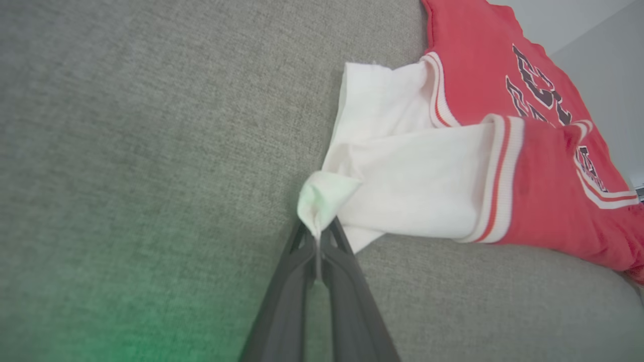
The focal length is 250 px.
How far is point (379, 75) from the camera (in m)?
0.12
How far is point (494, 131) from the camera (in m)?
0.11
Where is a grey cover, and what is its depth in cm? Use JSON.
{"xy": [168, 96], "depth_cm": 8.5}
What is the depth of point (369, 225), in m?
0.10
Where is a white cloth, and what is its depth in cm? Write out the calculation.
Position in the image: (416, 164)
Endpoints: (332, 135), (483, 188)
Size in the image = sqrt((483 - 332)^2 + (188 - 135)^2) = 160 px
Physical size: about 7.4 cm
Distance from the camera = focal length * physical size / size in the image = 250 * 7.4 / 160 = 11.6 cm
